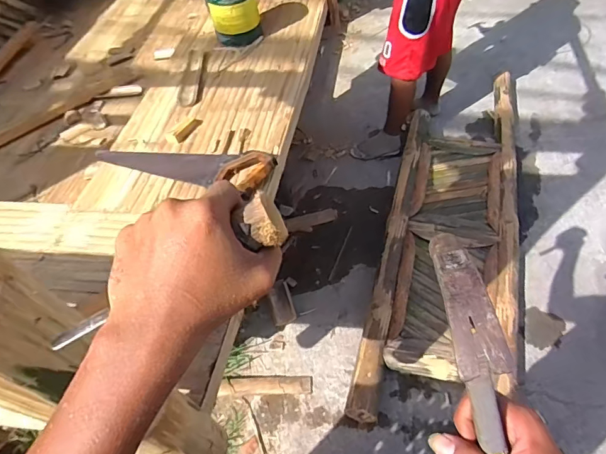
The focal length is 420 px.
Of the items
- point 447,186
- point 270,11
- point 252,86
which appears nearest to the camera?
point 252,86

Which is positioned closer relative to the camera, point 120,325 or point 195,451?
point 120,325

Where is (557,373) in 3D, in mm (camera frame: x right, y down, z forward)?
(853, 490, 1348)

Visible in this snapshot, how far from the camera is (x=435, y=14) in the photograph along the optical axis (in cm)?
161.0

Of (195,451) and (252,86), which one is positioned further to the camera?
(252,86)

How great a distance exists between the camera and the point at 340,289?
1670 mm

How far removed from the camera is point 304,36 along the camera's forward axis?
1.434 metres

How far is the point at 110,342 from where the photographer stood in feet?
0.855

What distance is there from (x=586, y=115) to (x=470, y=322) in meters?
2.462

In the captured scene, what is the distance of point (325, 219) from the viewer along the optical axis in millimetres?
1910

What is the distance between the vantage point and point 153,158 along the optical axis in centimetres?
117.8

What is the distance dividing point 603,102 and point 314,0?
5.410ft

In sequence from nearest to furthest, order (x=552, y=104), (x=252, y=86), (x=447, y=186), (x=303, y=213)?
(x=252, y=86), (x=447, y=186), (x=303, y=213), (x=552, y=104)

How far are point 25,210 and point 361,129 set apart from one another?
158.6cm

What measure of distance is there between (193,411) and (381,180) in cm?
156.3

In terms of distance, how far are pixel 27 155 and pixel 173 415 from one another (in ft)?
6.128

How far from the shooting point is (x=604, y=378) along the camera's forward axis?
1330mm

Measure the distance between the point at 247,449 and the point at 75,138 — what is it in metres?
1.578

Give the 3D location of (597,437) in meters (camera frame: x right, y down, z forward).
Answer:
(0.906, 0.648, 1.229)

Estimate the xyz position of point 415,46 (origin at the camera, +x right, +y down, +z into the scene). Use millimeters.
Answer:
(461, -739, 1695)

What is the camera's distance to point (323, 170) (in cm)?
212.8

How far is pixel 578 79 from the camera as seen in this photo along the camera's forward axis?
2.272 meters

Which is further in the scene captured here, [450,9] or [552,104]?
[552,104]
